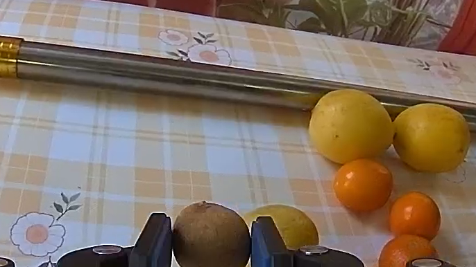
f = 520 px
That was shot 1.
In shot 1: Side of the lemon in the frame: right.
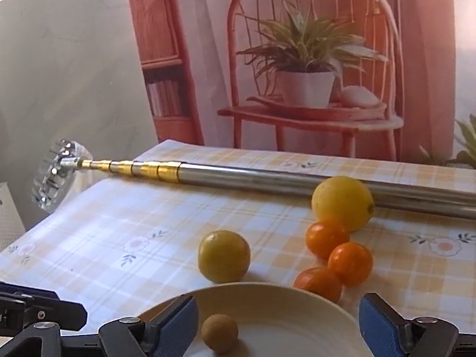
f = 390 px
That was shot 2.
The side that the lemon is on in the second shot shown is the right.
